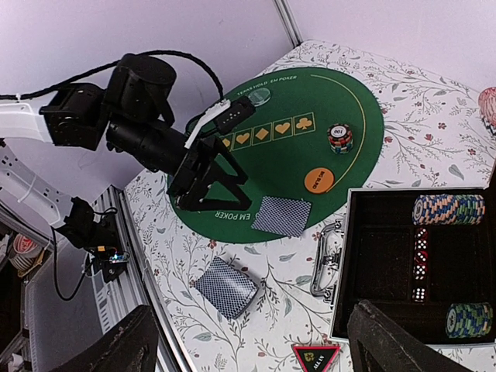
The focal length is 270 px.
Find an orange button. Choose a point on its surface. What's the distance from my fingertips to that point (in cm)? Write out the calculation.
Where the fingertips would meet: pixel (252, 319), depth ≈ 9.3 cm
Orange button: pixel (319, 180), depth ≈ 41.7 cm
Forward = object depth - fingertip depth = 41.7 - 9.3 = 32.4 cm
Right of the fingertips ≈ 11.2 cm
Down from the fingertips ≈ -6.0 cm
Total distance = √(forward² + right² + down²) = √(32.4² + 11.2² + (-6.0)²) = 34.8 cm
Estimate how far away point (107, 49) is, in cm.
52.0
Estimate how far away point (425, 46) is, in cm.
40.9
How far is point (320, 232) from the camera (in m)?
0.361
